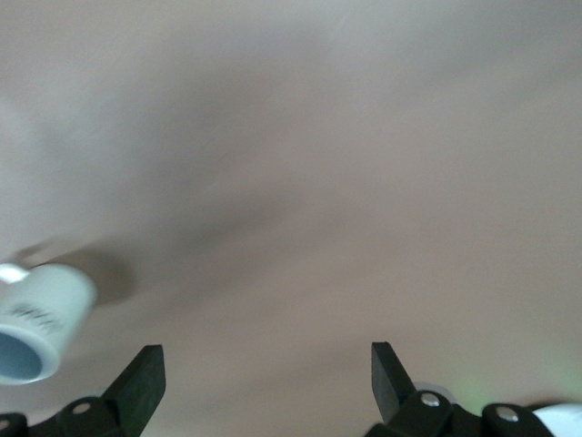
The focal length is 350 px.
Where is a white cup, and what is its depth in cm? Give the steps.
Pixel: (45, 307)
Opposite edges: (48, 264), (48, 376)
Size in pixels = 376 - 264 = 112 px
Actual size ≈ 12.3 cm
Depth = focal length × actual size / size in pixels = 350 × 12.3 / 112 = 38.4 cm
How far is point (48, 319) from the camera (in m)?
0.355
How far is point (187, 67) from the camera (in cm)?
30.0
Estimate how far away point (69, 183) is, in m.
0.353
